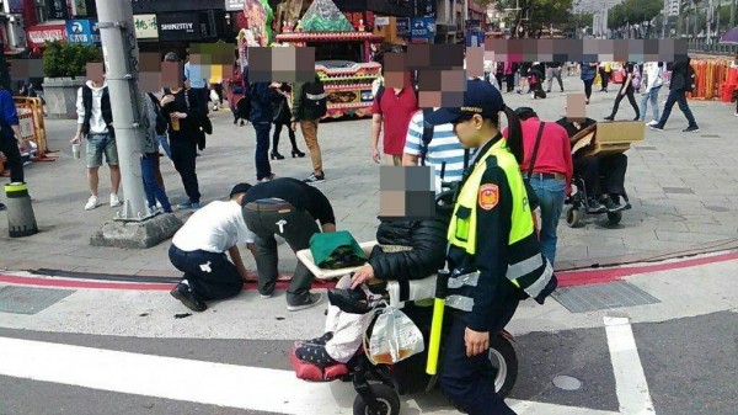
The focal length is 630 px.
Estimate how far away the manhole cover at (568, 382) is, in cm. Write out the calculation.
Opposite edges: (552, 380), (581, 386)
Actual size ≈ 17.7 cm
Apparent size = √((581 - 552)² + (386 - 380)²) = 30 px
Distance = focal length · actual size / apparent size = 630 · 17.7 / 30 = 371.7 cm
